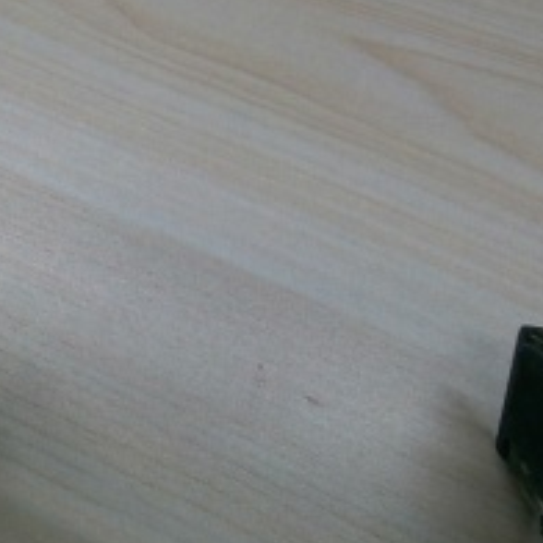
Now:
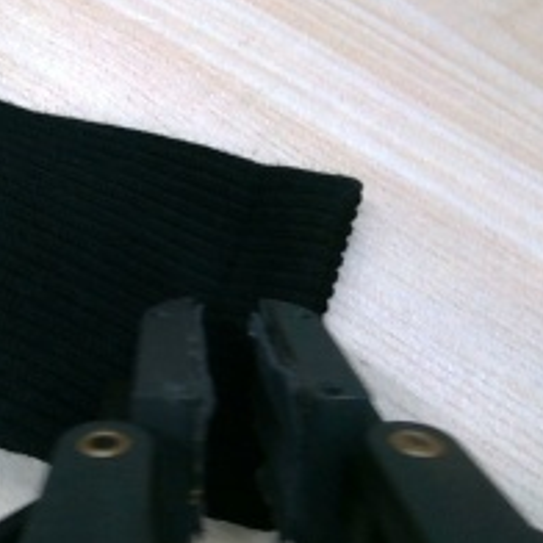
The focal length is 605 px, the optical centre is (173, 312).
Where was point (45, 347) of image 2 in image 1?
out of view
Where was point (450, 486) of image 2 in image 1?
on the gripper
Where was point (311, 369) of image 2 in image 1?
on the gripper
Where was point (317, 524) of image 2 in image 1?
on the gripper
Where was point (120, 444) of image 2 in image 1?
on the gripper
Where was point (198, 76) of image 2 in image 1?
out of view
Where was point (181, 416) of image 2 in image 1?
on the gripper
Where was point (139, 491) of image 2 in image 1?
on the gripper
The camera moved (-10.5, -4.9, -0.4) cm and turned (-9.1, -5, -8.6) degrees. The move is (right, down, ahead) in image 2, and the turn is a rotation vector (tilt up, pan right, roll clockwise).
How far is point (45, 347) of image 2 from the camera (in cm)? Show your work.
Same point in image 1: out of view, so can't triangulate
Depth by eye ~ 9.9 cm
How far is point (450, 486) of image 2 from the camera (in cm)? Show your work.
Same point in image 1: it moves with the camera, so can't triangulate
Depth by eye ~ 6.2 cm
